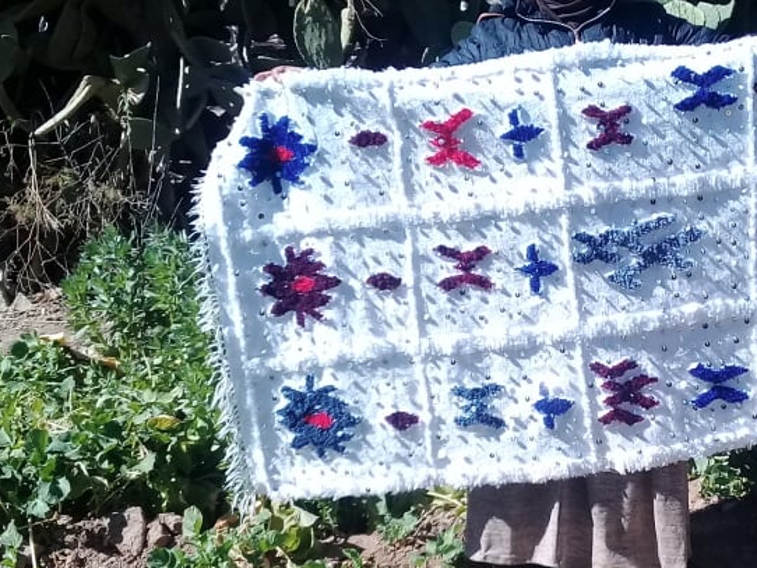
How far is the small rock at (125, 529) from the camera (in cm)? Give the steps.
Opposite edges: (129, 507), (128, 559)
Physical span ≈ 13.1 cm
Apparent span = sqrt((129 - 128)^2 + (559 - 507)^2) = 52 px
Focal length ≈ 1610 px
Depth = focal length * physical span / apparent span = 1610 * 13.1 / 52 = 405.6 cm
